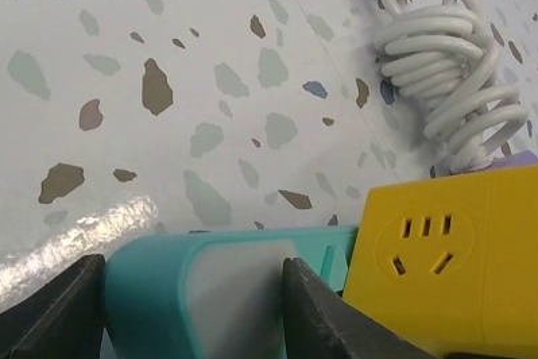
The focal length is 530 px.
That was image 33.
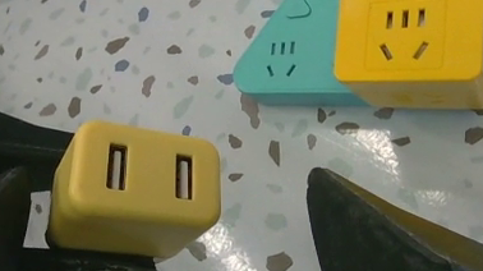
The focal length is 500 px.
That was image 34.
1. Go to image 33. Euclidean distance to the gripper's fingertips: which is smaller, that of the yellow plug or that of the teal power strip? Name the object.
the teal power strip
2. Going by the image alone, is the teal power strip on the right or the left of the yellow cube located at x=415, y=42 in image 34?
left
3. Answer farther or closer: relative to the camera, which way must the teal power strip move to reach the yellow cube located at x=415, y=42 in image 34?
closer
